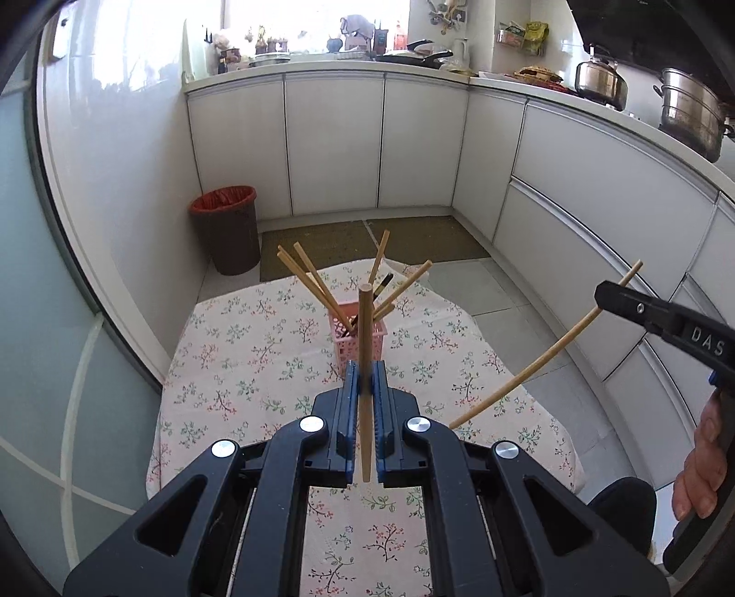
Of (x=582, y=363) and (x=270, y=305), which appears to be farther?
(x=582, y=363)

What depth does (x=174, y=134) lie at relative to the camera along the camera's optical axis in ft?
2.248

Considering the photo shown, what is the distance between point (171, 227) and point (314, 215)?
0.678 m

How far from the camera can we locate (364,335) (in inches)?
4.94

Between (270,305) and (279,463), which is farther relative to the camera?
(270,305)

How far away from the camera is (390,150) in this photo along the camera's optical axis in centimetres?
112.0

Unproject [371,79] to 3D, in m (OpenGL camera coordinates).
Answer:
(0.016, 0.880, -0.875)

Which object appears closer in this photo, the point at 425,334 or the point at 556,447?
the point at 556,447

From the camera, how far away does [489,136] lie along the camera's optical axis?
0.951 m

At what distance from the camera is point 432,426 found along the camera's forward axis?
2.82 inches

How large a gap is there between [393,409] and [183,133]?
118.1 cm

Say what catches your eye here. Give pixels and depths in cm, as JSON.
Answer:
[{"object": "brown bin", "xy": [230, 230], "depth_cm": 90.6}, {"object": "pink basket", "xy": [349, 342], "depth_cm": 39.5}, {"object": "table", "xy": [257, 368], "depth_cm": 45.3}, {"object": "wooden chopstick", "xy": [365, 368], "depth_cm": 12.0}]

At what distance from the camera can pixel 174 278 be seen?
29.56 inches

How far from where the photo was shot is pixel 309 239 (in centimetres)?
122.8

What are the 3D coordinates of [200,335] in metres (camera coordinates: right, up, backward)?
(-0.332, -0.071, -0.493)

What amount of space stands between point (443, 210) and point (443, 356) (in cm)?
112.3

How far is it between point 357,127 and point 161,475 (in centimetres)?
125.2

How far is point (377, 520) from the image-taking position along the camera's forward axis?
286 mm
